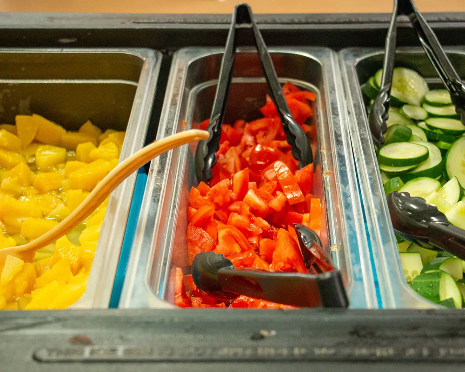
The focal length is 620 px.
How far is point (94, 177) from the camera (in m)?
0.582
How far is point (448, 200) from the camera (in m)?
0.521
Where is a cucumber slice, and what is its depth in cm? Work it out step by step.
Location: (406, 85)
Endpoints: (377, 71), (424, 95)
Apparent size = √((424 − 377)² + (95 − 71)²) = 53 px
Physical size ≈ 5.3 cm
Depth = focal length × physical size / apparent size = 620 × 5.3 / 53 = 62.0 cm
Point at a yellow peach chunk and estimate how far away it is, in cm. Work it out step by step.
Location: (89, 175)
Endpoints: (69, 186), (108, 164)
Apparent size = √((108 − 69)² + (186 − 164)²) = 45 px
Physical size ≈ 4.2 cm
Depth = focal length × physical size / apparent size = 620 × 4.2 / 45 = 57.9 cm
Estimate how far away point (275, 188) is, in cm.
54.0
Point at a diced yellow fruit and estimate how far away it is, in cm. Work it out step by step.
Location: (36, 227)
Endpoints: (21, 231), (57, 222)
Apparent size = √((57 − 21)² + (231 − 222)²) = 37 px
Physical size ≈ 3.3 cm
Depth = focal length × physical size / apparent size = 620 × 3.3 / 37 = 55.3 cm
